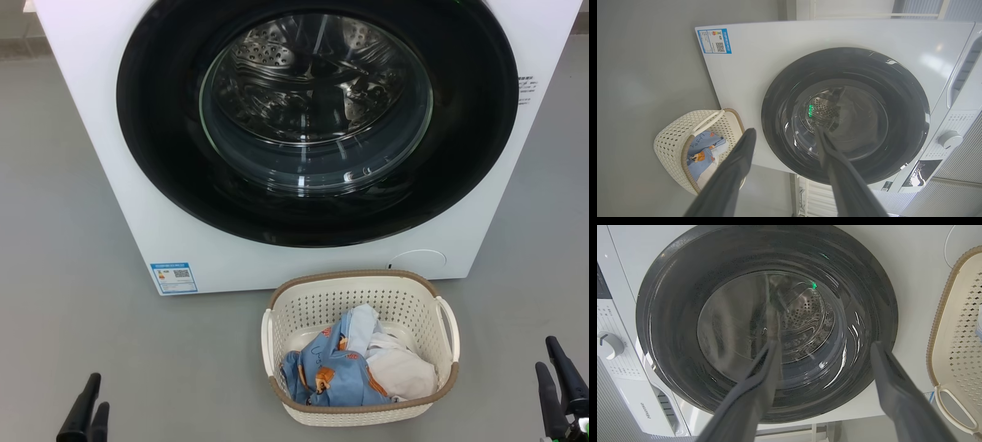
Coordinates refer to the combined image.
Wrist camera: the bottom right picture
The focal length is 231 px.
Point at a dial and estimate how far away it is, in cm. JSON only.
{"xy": [606, 346], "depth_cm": 40.5}
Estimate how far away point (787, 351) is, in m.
0.54
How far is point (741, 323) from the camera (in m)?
0.47
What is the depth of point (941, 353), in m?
0.46
